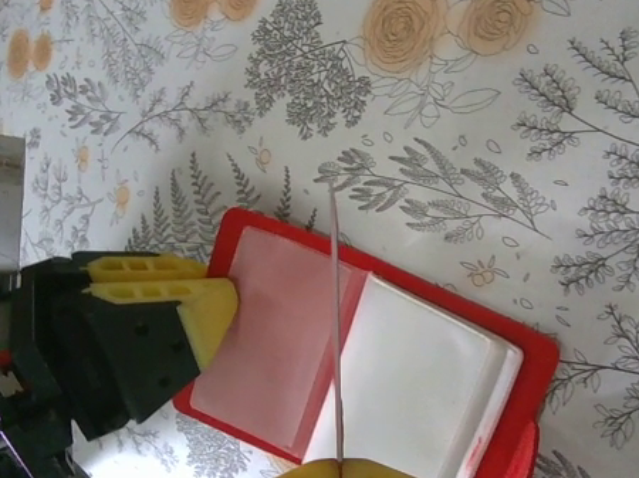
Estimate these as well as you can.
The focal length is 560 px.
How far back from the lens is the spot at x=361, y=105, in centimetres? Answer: 25.0 cm
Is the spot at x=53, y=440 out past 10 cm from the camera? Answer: yes
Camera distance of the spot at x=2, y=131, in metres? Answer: 0.477 m
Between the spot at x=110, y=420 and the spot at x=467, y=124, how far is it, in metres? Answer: 0.192 m
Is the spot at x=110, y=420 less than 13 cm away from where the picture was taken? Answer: no
